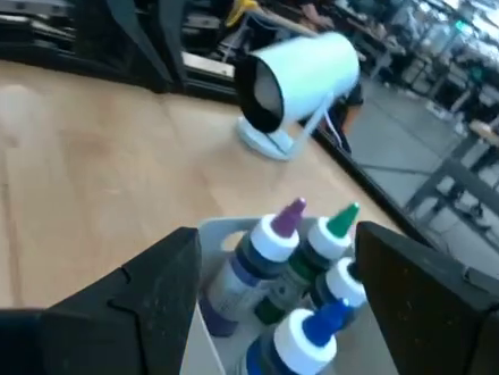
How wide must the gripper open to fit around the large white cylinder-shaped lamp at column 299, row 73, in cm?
13.1 centimetres.
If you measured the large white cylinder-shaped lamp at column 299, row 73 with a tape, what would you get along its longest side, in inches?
7.8 inches.
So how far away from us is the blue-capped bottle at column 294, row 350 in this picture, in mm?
171 millimetres.
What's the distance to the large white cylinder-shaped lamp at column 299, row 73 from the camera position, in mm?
467 millimetres.
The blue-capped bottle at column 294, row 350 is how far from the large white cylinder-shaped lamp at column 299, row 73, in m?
0.365 metres.
